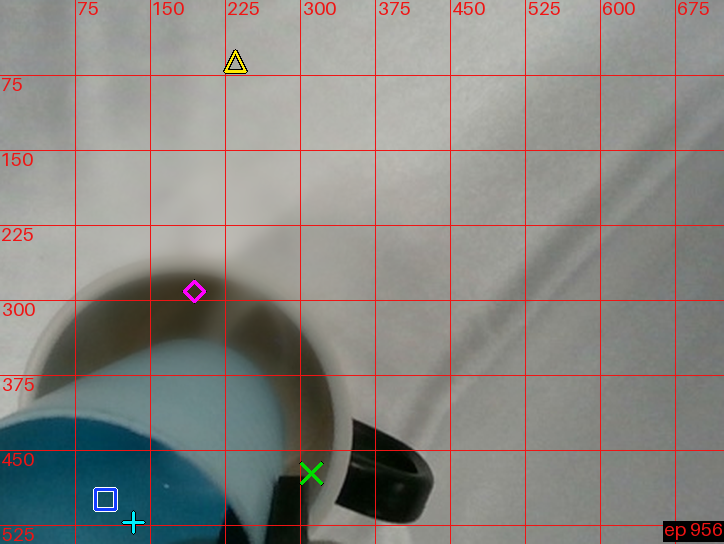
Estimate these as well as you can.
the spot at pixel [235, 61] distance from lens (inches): 11
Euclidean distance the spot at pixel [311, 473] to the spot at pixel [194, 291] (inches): 3
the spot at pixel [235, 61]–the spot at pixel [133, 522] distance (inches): 7
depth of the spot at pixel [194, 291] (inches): 9
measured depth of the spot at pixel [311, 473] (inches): 8
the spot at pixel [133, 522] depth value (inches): 7
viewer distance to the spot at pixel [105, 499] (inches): 7
